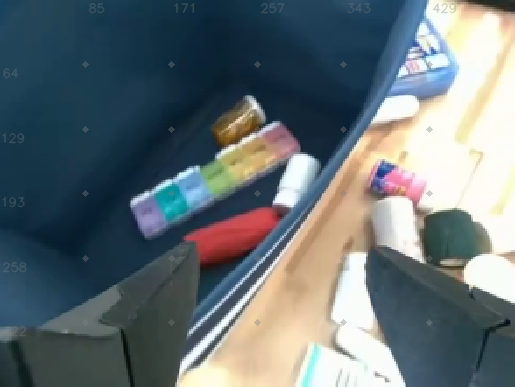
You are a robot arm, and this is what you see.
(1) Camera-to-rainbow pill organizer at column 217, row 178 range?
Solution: 44 cm.
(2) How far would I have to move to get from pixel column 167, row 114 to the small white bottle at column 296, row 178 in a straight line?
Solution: 19 cm.
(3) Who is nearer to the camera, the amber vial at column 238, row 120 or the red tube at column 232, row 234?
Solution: The red tube.
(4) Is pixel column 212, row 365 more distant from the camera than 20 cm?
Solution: Yes.
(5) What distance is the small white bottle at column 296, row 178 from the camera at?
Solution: 41 cm.
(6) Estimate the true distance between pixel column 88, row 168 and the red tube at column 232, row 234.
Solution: 18 cm.
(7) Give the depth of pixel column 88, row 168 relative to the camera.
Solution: 39 cm.
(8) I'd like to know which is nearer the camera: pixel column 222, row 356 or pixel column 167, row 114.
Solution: Pixel column 222, row 356.
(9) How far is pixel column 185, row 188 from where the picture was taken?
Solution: 44 cm.
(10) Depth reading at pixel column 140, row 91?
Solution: 41 cm.
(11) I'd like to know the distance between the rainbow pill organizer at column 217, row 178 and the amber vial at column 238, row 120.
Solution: 9 cm.
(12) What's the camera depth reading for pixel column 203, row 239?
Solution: 39 cm.
